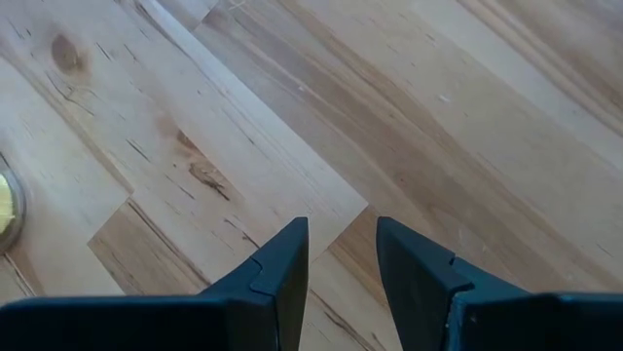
The distance from the fingertips to the yellow towel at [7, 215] is 9in.
